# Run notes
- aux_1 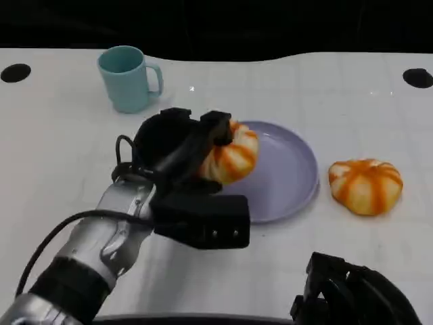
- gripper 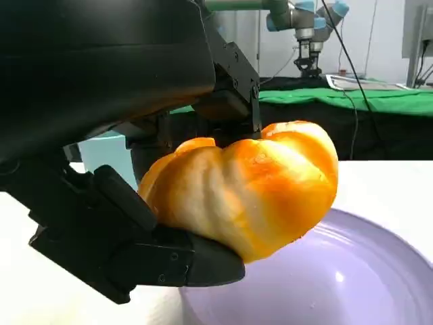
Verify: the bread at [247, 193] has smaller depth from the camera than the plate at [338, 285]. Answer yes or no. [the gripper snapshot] Yes
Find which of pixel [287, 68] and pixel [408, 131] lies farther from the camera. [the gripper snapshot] Pixel [287, 68], it's more distant.
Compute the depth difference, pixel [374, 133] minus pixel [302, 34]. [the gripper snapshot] Approximately -341mm.
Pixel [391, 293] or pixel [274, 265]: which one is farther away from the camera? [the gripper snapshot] Pixel [274, 265] sits farther back.
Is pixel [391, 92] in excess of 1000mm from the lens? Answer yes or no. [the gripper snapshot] No
